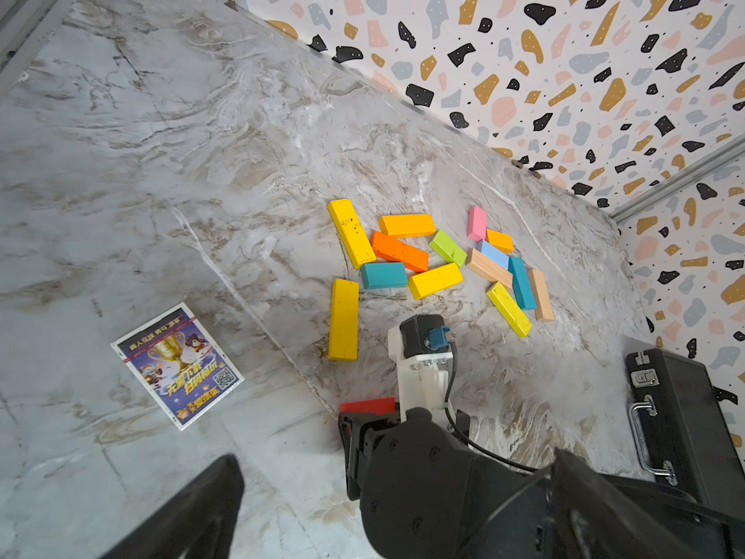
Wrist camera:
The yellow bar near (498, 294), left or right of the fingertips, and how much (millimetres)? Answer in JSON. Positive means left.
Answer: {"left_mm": -166}
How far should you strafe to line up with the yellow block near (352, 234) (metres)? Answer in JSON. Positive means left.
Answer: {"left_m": 0.055}
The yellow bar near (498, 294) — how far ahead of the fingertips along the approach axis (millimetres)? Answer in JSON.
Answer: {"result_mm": 382}
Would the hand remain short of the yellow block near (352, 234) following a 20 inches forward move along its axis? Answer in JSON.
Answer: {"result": false}
